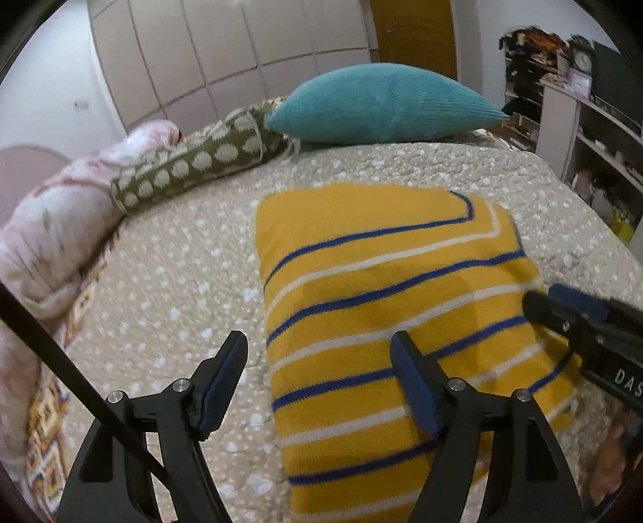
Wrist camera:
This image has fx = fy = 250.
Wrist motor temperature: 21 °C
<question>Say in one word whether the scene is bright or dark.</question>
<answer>Bright</answer>
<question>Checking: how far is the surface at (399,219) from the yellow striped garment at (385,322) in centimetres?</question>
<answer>7.8 centimetres or so.</answer>
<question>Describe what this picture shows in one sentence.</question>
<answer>A yellow striped piece of fabric lies on a beige spotted bedspread with pillows behind it and black gripper jaws in the foreground.</answer>
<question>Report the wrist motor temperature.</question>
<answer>The wrist motor temperature is 21 °C.</answer>
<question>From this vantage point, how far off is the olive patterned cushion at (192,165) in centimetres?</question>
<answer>Estimated at 39.4 centimetres.</answer>
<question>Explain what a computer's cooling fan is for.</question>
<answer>It moves air through the computer to carry heat away from its parts.</answer>
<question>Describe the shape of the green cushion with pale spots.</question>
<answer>Long and roughly rectangular</answer>
